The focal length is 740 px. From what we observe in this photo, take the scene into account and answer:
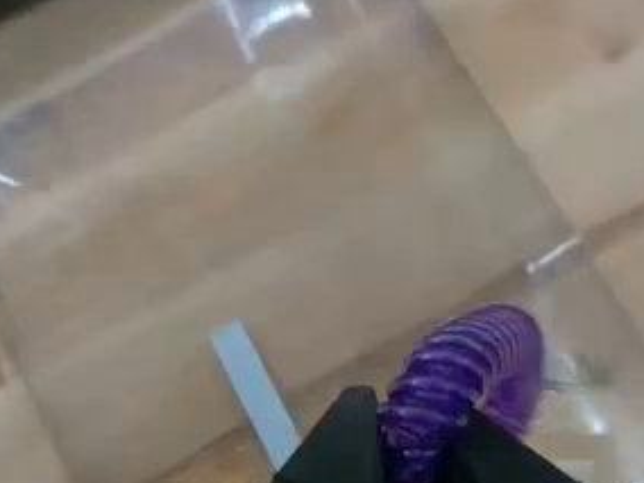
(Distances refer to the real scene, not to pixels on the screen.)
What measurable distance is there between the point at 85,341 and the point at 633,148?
15.7 cm

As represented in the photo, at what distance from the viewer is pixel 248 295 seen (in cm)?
19.8

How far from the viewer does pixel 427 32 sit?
0.684ft

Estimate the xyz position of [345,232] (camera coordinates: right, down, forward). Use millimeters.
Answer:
(6, -2, 199)

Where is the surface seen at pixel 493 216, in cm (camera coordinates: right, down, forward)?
(4.6, -0.6, 19.5)

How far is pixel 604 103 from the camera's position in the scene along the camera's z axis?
199mm

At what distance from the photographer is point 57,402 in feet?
0.649

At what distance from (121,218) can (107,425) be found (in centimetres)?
5.7

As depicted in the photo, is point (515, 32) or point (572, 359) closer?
point (572, 359)

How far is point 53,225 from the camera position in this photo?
0.209 meters

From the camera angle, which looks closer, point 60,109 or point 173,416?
point 173,416

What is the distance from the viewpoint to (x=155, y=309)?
0.657 ft

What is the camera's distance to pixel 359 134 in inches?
8.05

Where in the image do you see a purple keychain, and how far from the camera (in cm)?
[459, 402], 9.6 cm

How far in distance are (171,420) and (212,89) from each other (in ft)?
0.304

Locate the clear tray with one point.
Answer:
(137, 178)

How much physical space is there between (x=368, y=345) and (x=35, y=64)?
12.7 centimetres

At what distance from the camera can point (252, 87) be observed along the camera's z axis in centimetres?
21.1
